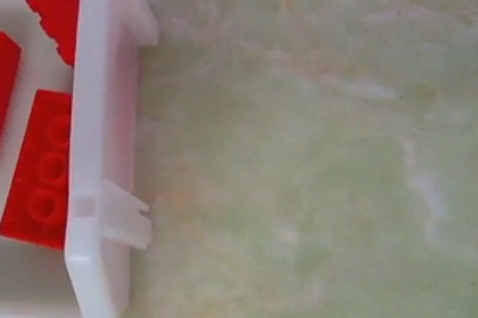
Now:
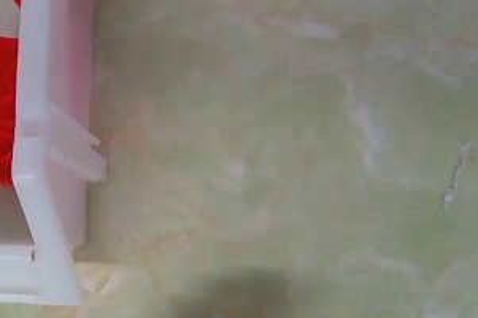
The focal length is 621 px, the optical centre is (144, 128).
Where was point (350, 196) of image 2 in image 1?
[410, 269]
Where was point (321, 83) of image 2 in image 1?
[379, 147]
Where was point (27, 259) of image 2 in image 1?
out of view
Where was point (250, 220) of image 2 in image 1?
[303, 290]
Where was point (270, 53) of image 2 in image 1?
[325, 112]
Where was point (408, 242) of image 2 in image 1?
out of view
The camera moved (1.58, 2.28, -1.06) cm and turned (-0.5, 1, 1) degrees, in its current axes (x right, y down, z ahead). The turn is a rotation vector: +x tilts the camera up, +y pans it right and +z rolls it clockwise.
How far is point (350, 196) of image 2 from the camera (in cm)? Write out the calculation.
In image 1: (410, 269)
Lens distortion: small
Corrected for the turn = (410, 269) rotated by (0.5, -1, -1) degrees = (399, 258)
Parallax in y = 258 - 196 = 62 px
Pixels from centre = 258 - 128 = 130 px
Depth = (focal length · move down - pixels from centre · move ahead) / parallax = (621 · 2.28 - 130 · (-1.06)) / 62 = (1415.88 - (-137.8)) / 62 = 1553.68 / 62 = 25.1 cm
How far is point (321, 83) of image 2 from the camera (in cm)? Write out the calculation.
In image 1: (379, 147)
Lens distortion: small
Corrected for the turn = (379, 147) rotated by (0.5, -1, -1) degrees = (367, 137)
Parallax in y = 137 - 83 = 54 px
Pixels from centre = 137 - 128 = 9 px
Depth = (focal length · move down - pixels from centre · move ahead) / parallax = (621 · 2.28 - 9 · (-1.06)) / 54 = (1415.88 - (-9.54)) / 54 = 1425.42 / 54 = 26.4 cm
